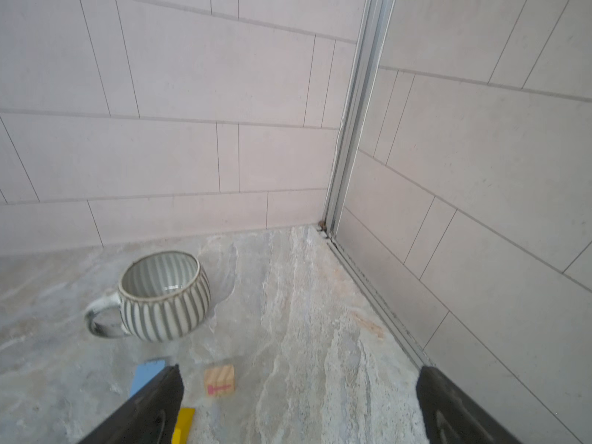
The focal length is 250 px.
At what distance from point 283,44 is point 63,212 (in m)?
0.44

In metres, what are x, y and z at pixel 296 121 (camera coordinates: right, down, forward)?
(0.000, -0.174, 0.484)

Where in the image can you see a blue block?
[147,374]

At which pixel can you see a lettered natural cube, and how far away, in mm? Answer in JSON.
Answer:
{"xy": [219, 379], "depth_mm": 250}

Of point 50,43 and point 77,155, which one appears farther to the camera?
point 77,155

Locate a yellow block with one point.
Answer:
(183, 424)

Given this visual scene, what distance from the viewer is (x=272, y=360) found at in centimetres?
30.4

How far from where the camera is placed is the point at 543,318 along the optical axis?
0.25 meters

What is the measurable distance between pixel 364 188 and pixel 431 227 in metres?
0.17

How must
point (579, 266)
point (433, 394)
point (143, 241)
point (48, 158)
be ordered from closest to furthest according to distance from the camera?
1. point (433, 394)
2. point (579, 266)
3. point (48, 158)
4. point (143, 241)

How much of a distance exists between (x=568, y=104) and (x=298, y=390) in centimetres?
38.0

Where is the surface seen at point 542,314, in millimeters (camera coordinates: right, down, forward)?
(259, 91, 254)

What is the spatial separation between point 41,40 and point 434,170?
0.53 metres

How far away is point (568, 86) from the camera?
238 mm

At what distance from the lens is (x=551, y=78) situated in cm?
24.8

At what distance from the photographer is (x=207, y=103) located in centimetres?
41.9

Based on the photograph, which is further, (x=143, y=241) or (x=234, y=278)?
(x=143, y=241)

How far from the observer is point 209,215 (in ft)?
1.67

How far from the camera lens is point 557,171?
244mm

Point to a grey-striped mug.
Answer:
(164, 296)

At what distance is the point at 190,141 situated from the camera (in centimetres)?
43.6
